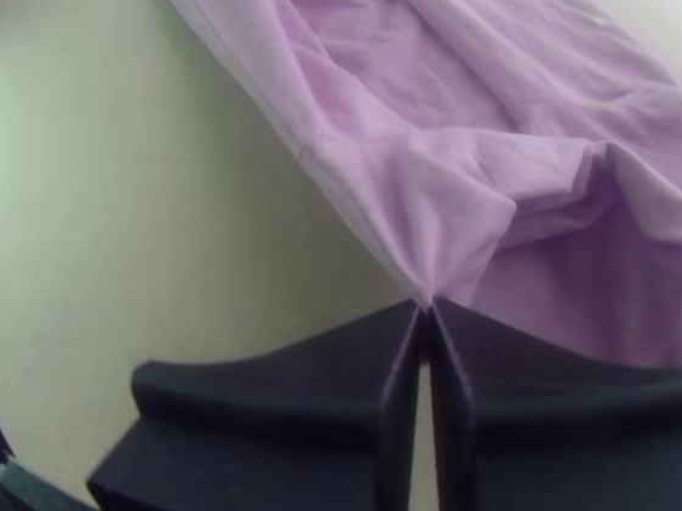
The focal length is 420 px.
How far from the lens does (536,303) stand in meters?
0.146

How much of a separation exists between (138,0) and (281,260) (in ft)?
0.666

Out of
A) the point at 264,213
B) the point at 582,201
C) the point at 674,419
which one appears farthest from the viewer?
the point at 264,213

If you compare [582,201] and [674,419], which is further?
[582,201]

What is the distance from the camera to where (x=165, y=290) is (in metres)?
0.166

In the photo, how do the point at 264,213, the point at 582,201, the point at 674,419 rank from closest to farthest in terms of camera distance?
the point at 674,419 → the point at 582,201 → the point at 264,213

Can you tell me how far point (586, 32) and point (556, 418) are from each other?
0.793ft

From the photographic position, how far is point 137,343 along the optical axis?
0.529 ft

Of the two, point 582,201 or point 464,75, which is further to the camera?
point 464,75

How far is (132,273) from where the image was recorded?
0.554 ft

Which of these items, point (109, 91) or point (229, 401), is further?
point (109, 91)

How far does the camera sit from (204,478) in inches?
1.49

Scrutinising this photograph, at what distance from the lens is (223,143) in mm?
182

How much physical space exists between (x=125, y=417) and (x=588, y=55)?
11.68 inches

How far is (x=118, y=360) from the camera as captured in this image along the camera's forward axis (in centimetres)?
16.0

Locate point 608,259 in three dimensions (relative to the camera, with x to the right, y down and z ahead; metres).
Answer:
(0.104, 0.004, 0.140)

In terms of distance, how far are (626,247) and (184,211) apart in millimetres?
185

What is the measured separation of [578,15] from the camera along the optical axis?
0.621 ft

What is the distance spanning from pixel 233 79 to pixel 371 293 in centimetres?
12.4

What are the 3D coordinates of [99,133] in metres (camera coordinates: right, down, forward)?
(-0.131, -0.057, 0.188)

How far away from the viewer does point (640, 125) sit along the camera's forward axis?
6.20 inches

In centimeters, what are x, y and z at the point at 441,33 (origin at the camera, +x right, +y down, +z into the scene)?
(4.9, -11.5, 19.0)

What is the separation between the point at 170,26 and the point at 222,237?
0.452ft
